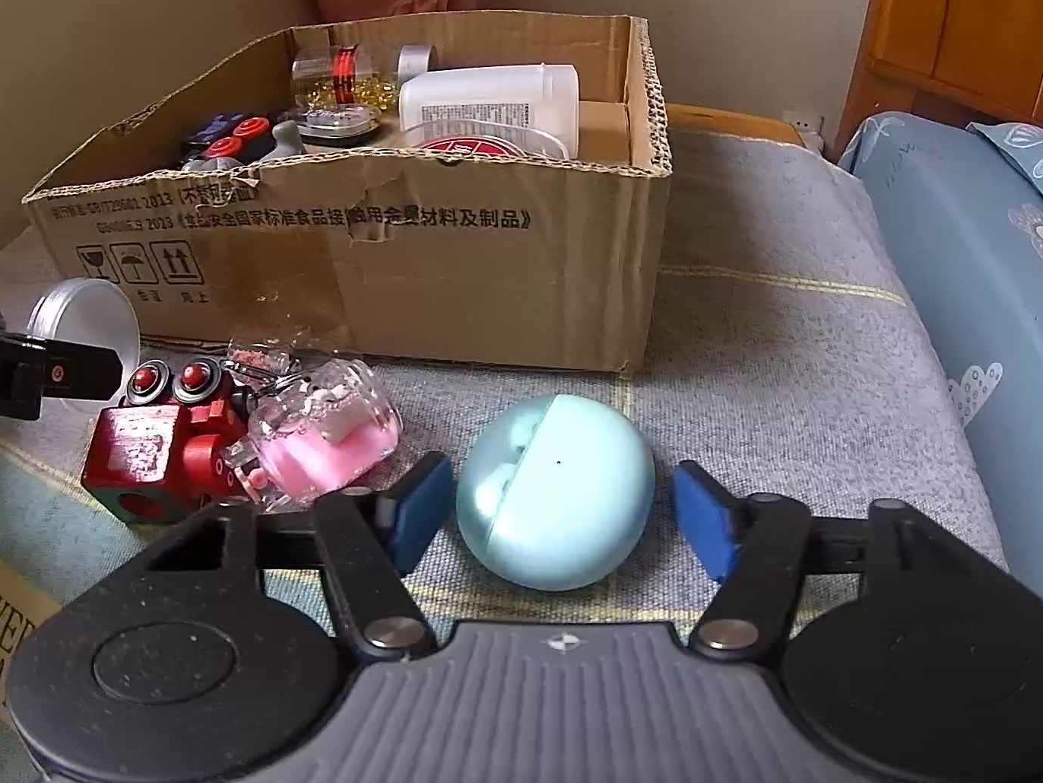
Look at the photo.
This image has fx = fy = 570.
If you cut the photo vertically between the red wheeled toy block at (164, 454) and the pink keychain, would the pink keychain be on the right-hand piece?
Yes
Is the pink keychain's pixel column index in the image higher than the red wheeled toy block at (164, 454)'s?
Yes
